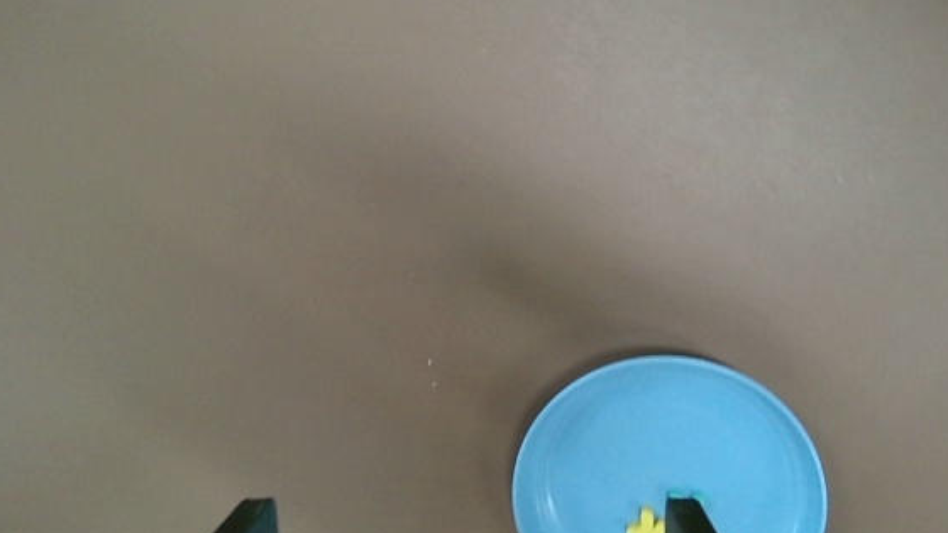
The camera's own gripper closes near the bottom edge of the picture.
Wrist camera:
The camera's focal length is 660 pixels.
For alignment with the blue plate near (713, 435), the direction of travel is right.
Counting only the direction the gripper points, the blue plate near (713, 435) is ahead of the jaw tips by 10 inches.
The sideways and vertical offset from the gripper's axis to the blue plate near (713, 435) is 5 inches right and 3 inches down.
